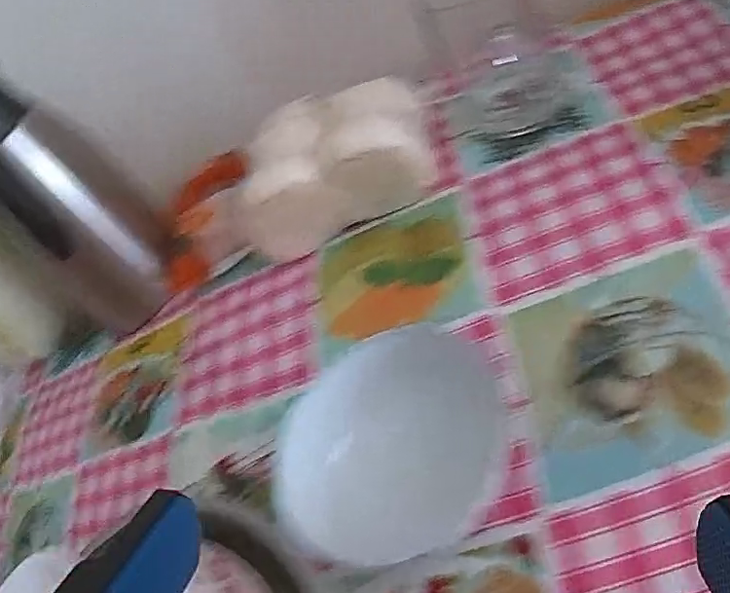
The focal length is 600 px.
Of the two, the spot at pixel (156,351) and the spot at pixel (305,584), the one nearest the camera is the spot at pixel (305,584).
The picture puts the spot at pixel (199,38) at a depth of 21 inches.
Comparing how far the spot at pixel (440,289) and the spot at pixel (320,389) are from the camera, the farther is the spot at pixel (440,289).
The distance separating the spot at pixel (305,584) and the spot at pixel (551,523) is roughly 4 inches.
The spot at pixel (551,523) appears at a camera distance of 10 inches.
The depth of the spot at pixel (679,477) is 9 inches.
